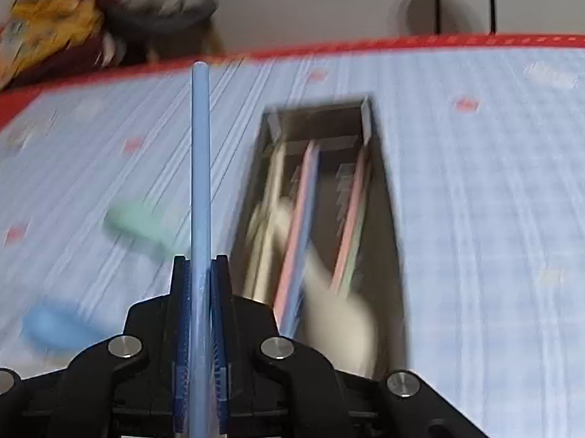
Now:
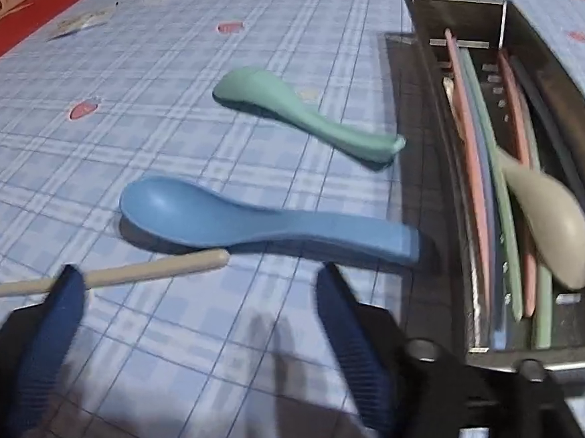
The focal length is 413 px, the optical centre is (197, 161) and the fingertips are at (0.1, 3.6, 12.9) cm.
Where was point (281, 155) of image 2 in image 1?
[138, 282]
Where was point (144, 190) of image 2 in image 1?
[40, 313]
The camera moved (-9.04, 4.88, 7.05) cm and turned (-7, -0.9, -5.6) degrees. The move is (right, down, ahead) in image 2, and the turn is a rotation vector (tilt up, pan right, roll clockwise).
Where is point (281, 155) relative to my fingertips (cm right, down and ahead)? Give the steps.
Match in image 1: (138, 282)
Lens distortion: small
Corrected for the turn = (138, 282) rotated by (7, 0.9, 5.6) degrees = (137, 223)
Shift in x = 137 - 281 = -144 px
Pixels from centre = 137 - 197 = -60 px
Depth = (focal length * move right - pixels from centre * move ahead) / shift = (413 * (-9.04) - (-60) * 7.05) / (-144) = (-3733.52 - (-423)) / (-144) = -3310.52 / (-144) = 23.0 cm
Right of the camera = (x - centre x) * depth / focal length = (281 - 197) * 23.0 / 413 = 4.7 cm
Down from the camera = (y - centre y) * depth / focal length = (155 - 161) * 23.0 / 413 = -0.3 cm
Offset = (right, down, depth) - fingertips = (4.7, -0.3, 23.0) - (0.1, 3.6, 12.9) = (4.6, -3.9, 10.1) cm
Between the fingers? no
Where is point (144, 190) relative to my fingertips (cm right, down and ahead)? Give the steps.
Match in image 1: (40, 313)
Lens distortion: too large to triangulate
Estimated depth ~ 19.8 cm
Right of the camera = (x - centre x) * depth / focal length = (144 - 197) * 19.8 / 413 = -2.5 cm
Down from the camera = (y - centre y) * depth / focal length = (190 - 161) * 19.8 / 413 = 1.4 cm
Offset = (right, down, depth) - fingertips = (-2.5, 1.4, 19.8) - (0.1, 3.6, 12.9) = (-2.6, -2.2, 6.9) cm
Between the fingers? no
